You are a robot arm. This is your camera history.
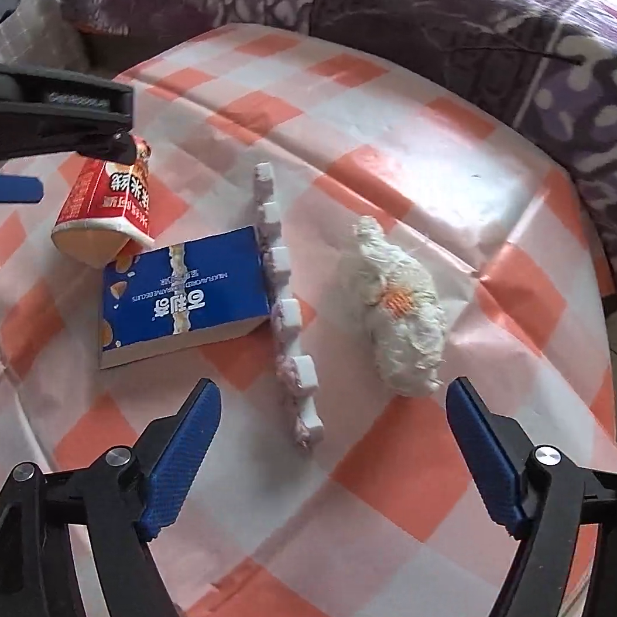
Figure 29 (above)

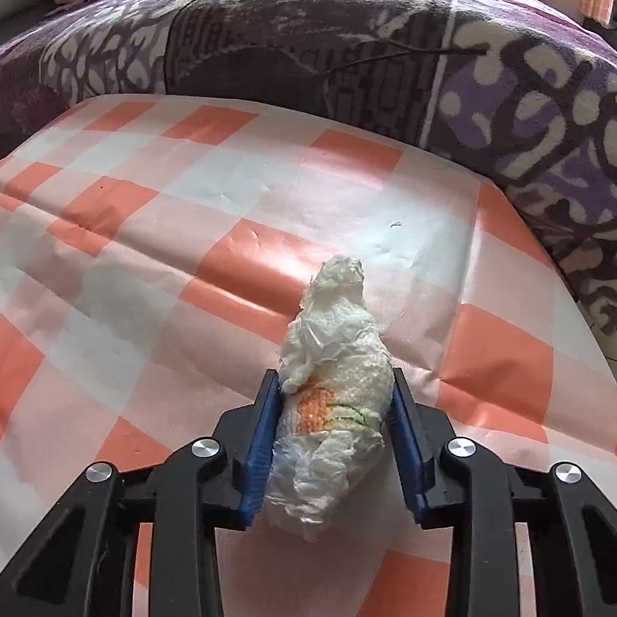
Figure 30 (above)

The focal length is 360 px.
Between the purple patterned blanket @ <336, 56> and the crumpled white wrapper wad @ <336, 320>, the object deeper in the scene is the purple patterned blanket.
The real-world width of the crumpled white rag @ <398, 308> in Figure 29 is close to 33 mm.
